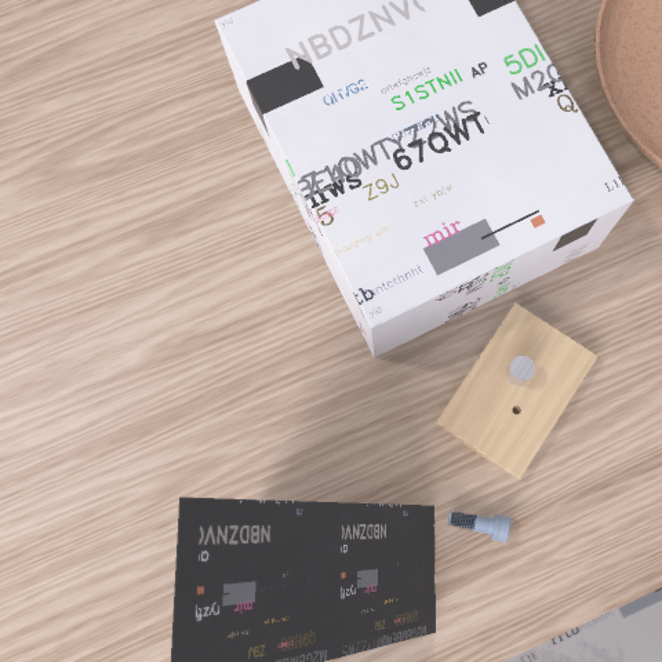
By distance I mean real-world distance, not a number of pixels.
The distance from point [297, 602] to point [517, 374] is 15.3cm.
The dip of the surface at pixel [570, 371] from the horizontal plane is 0 degrees.
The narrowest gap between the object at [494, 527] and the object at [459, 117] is 8.3cm.
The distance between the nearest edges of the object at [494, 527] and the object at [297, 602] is 0.7cm.
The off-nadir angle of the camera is 13 degrees.
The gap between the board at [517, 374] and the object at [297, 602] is 3.3cm.
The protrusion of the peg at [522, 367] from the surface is 1.6cm.
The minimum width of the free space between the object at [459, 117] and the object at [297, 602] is 7.3cm.
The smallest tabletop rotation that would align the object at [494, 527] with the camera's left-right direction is 12 degrees.
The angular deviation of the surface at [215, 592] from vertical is 29 degrees.
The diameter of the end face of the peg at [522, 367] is 1.2cm.
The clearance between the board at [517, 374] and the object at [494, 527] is 1.8cm.
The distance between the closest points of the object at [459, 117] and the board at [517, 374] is 0.8cm.
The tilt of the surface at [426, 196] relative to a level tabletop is 0 degrees.
